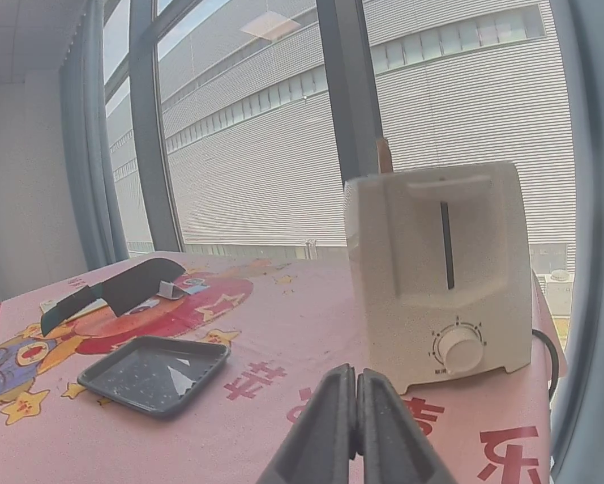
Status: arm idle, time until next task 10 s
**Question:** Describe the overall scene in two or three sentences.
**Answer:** A white toaster and a dark grey tray sit on a table with a pink cloth decorated with cartoon pictures and red Chinese characters. Large windows with blue-grey curtains look out on a pale, ribbed building. Dark gripper fingers reach in from the bottom edge.

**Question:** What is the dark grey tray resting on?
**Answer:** The tray is resting on the pink patterned tablecloth.

**Question:** In this picture, how far from the camera is the toaster at (442, 266), in cm? Tell me briefly.
**Answer:** The camera is 17.4 cm from the toaster at (442, 266).

**Question:** Does the point at (384, 156) lie beyond 50 cm of the camera? Return a boolean.
**Answer:** False

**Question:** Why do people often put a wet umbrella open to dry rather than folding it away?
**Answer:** Leaving it open lets air reach the fabric so it dries without getting musty or mouldy.

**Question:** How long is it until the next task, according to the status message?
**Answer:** 10 s

